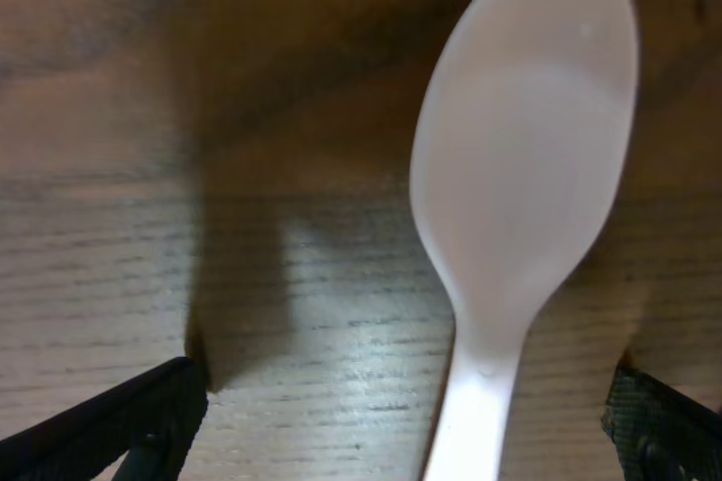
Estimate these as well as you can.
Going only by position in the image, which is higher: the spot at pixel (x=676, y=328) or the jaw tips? the spot at pixel (x=676, y=328)
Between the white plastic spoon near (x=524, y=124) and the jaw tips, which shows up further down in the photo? the jaw tips
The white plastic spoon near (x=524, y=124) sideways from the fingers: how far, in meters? right by 0.019
